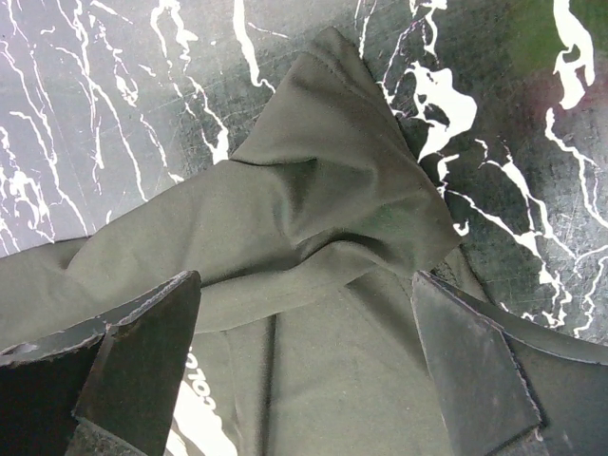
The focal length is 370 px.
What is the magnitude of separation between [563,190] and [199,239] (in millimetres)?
188

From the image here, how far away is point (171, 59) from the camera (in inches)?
8.61

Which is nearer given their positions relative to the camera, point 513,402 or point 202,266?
point 513,402

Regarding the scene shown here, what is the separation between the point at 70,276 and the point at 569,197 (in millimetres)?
331

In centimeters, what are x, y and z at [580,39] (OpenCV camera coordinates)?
(11.2, -7.9, 15.0)

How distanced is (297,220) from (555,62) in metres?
0.131

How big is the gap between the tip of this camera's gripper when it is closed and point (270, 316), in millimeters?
97

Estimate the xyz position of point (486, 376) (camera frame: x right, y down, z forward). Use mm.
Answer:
(42, 34, 87)

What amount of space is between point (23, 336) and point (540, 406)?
41.7 centimetres

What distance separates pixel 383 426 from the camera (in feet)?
0.751

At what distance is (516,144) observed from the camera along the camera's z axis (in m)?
0.168

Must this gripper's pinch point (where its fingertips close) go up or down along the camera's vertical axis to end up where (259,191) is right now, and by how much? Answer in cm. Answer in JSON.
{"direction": "up", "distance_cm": 4.0}

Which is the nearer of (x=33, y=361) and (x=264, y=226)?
(x=33, y=361)

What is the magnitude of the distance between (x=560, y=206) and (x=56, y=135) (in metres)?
0.319

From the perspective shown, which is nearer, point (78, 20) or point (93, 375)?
point (93, 375)

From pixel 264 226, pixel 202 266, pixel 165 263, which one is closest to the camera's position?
pixel 264 226

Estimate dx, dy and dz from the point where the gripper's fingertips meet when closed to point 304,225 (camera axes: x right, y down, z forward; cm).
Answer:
(0.0, -2.3, 3.4)

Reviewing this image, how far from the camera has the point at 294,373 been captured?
9.60 inches

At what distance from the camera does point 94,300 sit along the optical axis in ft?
0.950

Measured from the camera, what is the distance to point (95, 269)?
0.891ft

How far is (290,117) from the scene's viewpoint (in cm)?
17.3

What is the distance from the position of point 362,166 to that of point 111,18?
18.9 centimetres

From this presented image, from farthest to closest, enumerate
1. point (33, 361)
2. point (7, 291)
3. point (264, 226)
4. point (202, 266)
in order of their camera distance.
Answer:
point (7, 291)
point (202, 266)
point (264, 226)
point (33, 361)

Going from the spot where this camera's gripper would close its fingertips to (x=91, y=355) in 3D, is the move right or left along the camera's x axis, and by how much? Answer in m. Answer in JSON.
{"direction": "left", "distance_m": 0.043}

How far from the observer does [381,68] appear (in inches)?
7.08

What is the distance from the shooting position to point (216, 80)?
0.212m

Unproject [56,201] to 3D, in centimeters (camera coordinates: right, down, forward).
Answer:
(-19.4, -2.3, 28.4)
